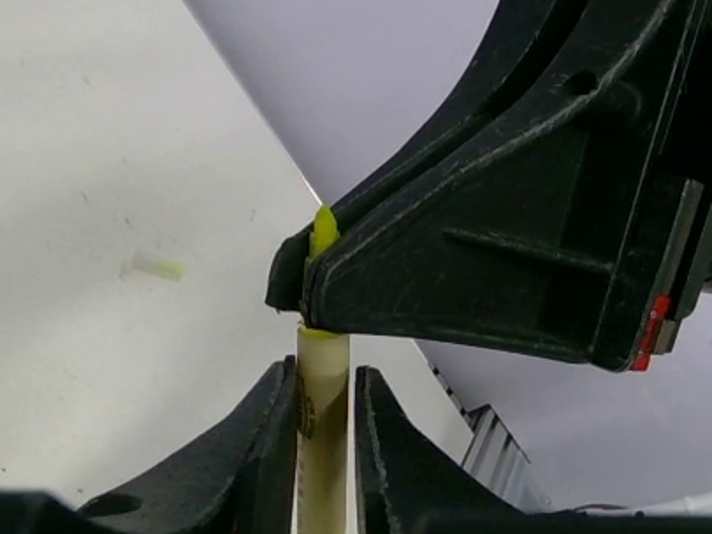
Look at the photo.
From this vantage point, how far off is the spot at pixel (591, 11) (millimeters)? Tell me briefly.
Answer:
Estimated at 162mm.
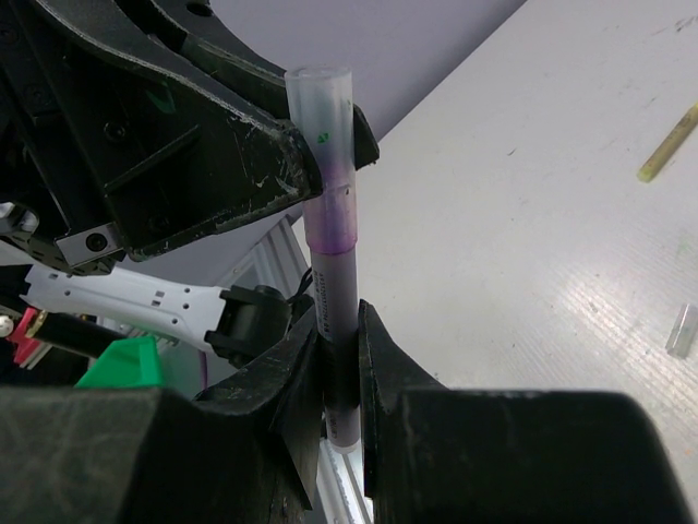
From this vantage point, how far off is the spot at pixel (57, 384) (millimeters)? Tell me briefly.
Answer:
Estimated at 1157mm.
